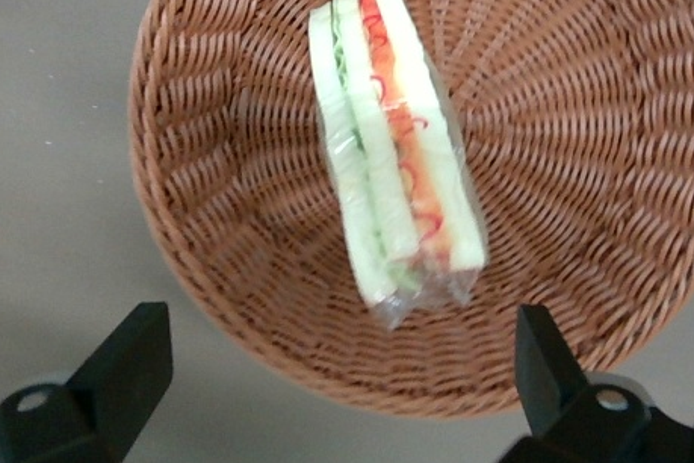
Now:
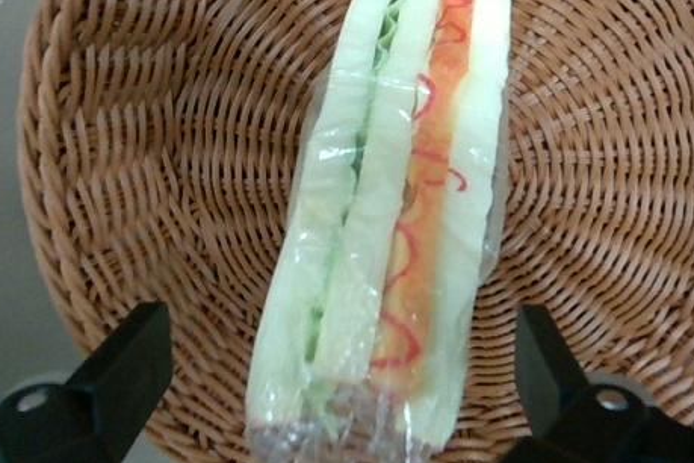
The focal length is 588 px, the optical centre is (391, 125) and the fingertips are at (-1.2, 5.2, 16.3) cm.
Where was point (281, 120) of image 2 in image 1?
[312, 154]
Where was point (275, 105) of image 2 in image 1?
[303, 147]
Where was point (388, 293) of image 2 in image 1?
[411, 203]
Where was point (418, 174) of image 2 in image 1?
[397, 132]
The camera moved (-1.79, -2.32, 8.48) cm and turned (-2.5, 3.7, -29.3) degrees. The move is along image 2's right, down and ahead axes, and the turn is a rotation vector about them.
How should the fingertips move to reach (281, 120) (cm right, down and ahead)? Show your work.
Same point in image 1: (312, 154)
Lens distortion: small
With the camera's turn undone = (312, 154) rotated by (2.5, -3.7, 29.3) degrees = (277, 77)
Disparity in y = 77 − 120 = -43 px
Pixels from centre = 77 − 125 = -48 px
Depth = (focal length × move down − pixels from centre × move ahead) ÷ disparity = (588 × (-2.32) − (-48) × 8.48) ÷ (-43) = (-1364.16 − (-407.04)) ÷ (-43) = -957.12 ÷ (-43) = 22.3 cm
Right of the camera = (x − centre x) × depth ÷ focal length = (281 − 391) × 22.3 ÷ 588 = -4.2 cm
Down from the camera = (y − centre y) × depth ÷ focal length = (120 − 125) × 22.3 ÷ 588 = -0.2 cm
Offset = (right, down, depth) − fingertips = (-4.2, -0.2, 22.3) − (-1.2, 5.2, 16.3) = (-3.0, -5.4, 6.0) cm
Between the fingers? no
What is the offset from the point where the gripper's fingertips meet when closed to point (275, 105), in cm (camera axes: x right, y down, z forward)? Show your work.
Same point in image 1: (303, 147)
Lens distortion: small
With the camera's turn undone = (303, 147) rotated by (2.5, -3.7, 29.3) degrees = (272, 66)
Disparity in y = 66 − 105 = -39 px
Pixels from centre = 66 − 125 = -59 px
Depth = (focal length × move down − pixels from centre × move ahead) ÷ disparity = (588 × (-2.32) − (-59) × 8.48) ÷ (-39) = (-1364.16 − (-500.32)) ÷ (-39) = -863.84 ÷ (-39) = 22.1 cm
Right of the camera = (x − centre x) × depth ÷ focal length = (275 − 391) × 22.1 ÷ 588 = -4.4 cm
Down from the camera = (y − centre y) × depth ÷ focal length = (105 − 125) × 22.1 ÷ 588 = -0.8 cm
Offset = (right, down, depth) − fingertips = (-4.4, -0.8, 22.1) − (-1.2, 5.2, 16.3) = (-3.2, -6.0, 5.8) cm
Between the fingers? no
